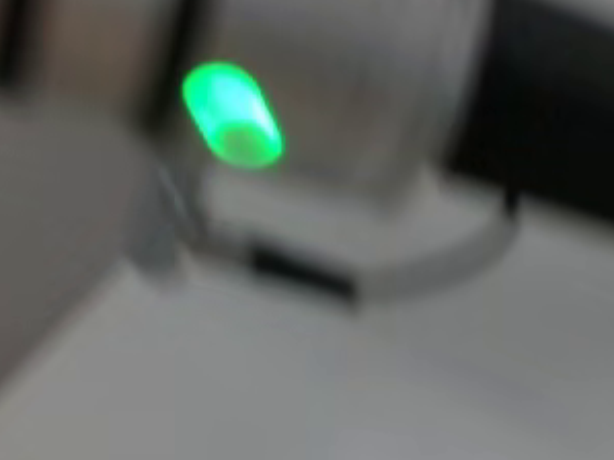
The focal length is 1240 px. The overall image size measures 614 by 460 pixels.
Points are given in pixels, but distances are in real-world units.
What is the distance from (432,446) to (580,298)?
0.094 m

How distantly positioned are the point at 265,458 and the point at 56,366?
0.194 m

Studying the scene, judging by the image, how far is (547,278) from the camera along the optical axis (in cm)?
56.1

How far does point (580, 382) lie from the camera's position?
504mm

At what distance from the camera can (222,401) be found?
2.015 feet

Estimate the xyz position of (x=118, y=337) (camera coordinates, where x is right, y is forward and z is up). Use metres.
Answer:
(-0.104, 0.705, -0.060)

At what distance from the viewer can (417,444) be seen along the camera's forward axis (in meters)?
0.525

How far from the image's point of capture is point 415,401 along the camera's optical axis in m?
0.544

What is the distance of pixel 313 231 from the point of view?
26.35 inches

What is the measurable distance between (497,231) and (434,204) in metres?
0.047

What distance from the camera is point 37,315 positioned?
996 mm

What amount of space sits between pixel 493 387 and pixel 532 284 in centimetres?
6.0

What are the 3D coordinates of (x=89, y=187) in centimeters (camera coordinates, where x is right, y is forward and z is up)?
(-15.4, 92.1, 2.9)

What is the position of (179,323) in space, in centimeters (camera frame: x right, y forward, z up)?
(-6.8, 67.8, -5.0)

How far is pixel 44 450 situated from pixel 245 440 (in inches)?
5.38

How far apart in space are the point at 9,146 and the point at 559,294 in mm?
476

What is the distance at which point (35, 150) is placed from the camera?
0.901 m

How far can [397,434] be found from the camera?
536 mm
